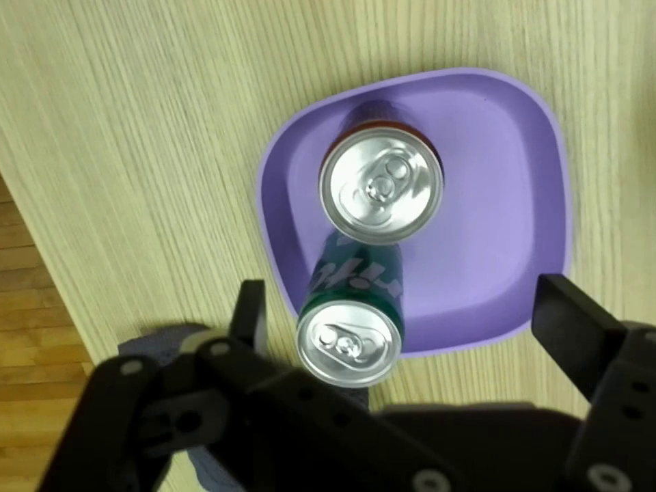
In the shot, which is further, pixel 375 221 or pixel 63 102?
pixel 63 102

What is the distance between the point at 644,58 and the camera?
0.954 feet

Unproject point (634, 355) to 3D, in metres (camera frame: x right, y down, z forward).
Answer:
(0.068, 0.024, 0.115)

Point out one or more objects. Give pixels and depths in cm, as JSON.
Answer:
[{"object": "purple plate", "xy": [479, 177], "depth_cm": 32.2}, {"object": "green Sprite can", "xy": [350, 342], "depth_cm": 25.0}, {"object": "dark red Dr Pepper can", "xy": [380, 184], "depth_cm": 22.3}]

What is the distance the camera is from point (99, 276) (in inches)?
14.83

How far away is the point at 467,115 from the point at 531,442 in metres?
0.249

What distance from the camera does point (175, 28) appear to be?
30.4cm

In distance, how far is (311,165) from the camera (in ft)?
1.074

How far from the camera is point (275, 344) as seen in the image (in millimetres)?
383

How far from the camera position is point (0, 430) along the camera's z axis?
150.8 cm

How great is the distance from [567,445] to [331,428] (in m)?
0.042

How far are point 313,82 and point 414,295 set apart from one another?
0.161 metres

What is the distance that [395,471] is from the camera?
7.3 centimetres

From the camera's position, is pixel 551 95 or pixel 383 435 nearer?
pixel 383 435

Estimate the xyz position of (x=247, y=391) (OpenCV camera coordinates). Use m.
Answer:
(-0.015, 0.028, 0.095)

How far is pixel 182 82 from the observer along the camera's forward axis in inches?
12.47

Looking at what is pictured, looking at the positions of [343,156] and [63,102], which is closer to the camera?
[343,156]
